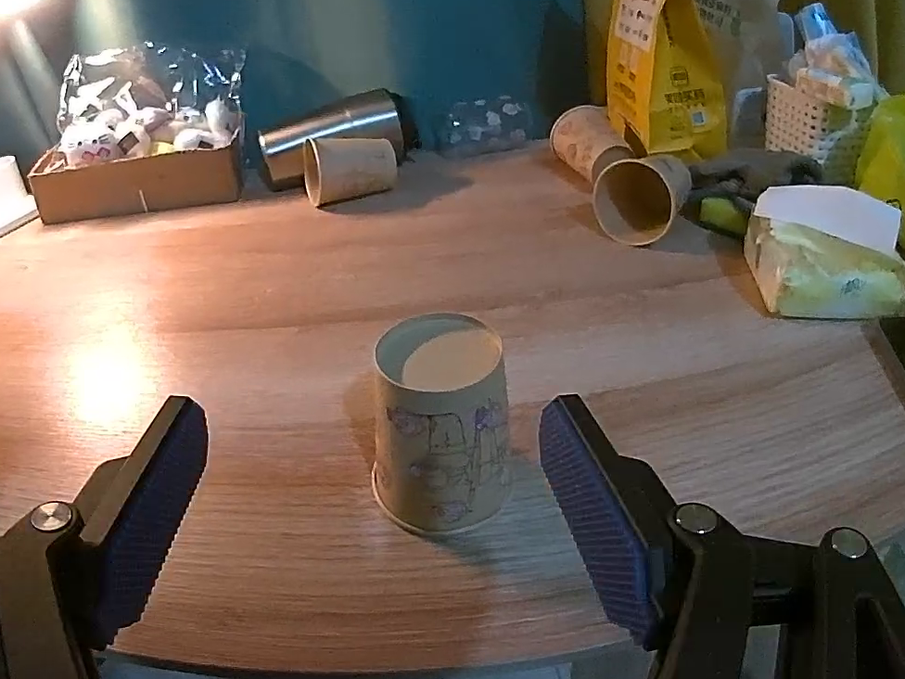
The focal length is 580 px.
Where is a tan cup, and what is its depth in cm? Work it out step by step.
Pixel: (439, 478)
Edge pixels: (376, 424), (507, 424)
Span in pixels = 507 - 376 = 131 px
Real span ≈ 5.5 cm
Distance = focal length · real span / span in pixels = 580 · 5.5 / 131 = 24.4 cm
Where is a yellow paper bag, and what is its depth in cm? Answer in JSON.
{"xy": [667, 96], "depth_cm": 48.1}
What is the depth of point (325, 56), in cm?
67.0
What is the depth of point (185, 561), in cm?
23.4
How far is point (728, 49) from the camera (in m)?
0.50
